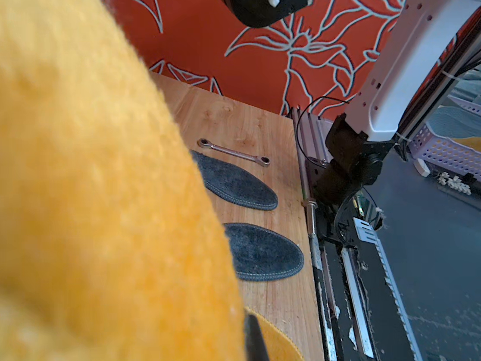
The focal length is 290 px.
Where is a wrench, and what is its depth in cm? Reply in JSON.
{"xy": [204, 142], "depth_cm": 54.5}
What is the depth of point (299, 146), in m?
0.622
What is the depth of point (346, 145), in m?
0.448
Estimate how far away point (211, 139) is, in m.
0.564
